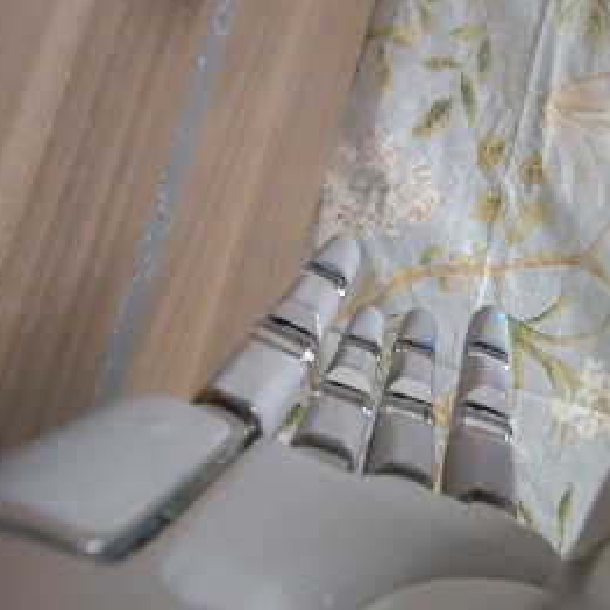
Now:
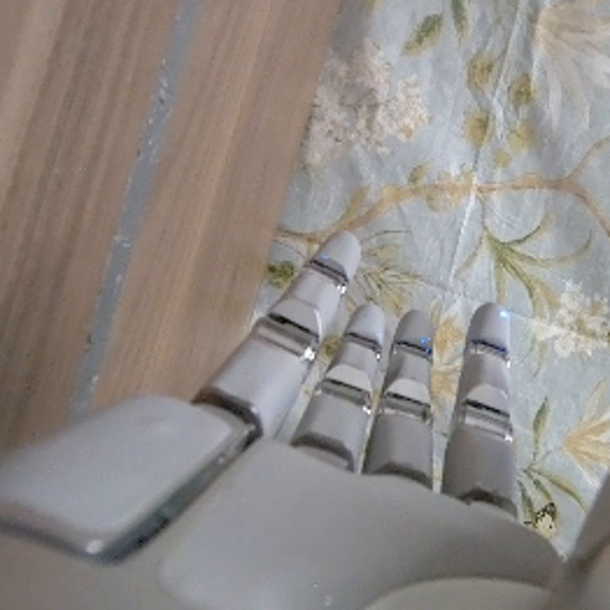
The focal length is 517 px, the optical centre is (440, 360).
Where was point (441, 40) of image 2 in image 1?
[450, 123]
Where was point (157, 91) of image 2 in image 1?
[155, 207]
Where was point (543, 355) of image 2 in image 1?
[565, 437]
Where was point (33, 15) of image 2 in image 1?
[9, 154]
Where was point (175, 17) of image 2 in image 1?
[177, 131]
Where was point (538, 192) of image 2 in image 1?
[554, 268]
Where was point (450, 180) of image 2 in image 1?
[463, 260]
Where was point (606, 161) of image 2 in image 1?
out of view
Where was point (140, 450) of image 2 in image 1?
on the gripper
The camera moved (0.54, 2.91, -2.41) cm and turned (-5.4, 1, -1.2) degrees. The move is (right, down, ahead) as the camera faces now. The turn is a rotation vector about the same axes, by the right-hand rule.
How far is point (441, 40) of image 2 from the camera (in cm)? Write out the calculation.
In image 1: (450, 123)
Lens distortion: small, but non-square pixels can throw off triangulation
Estimated depth ~ 49.7 cm
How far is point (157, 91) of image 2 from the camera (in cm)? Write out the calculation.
In image 1: (155, 207)
Lens distortion: small, but non-square pixels can throw off triangulation
Estimated depth ~ 22.9 cm
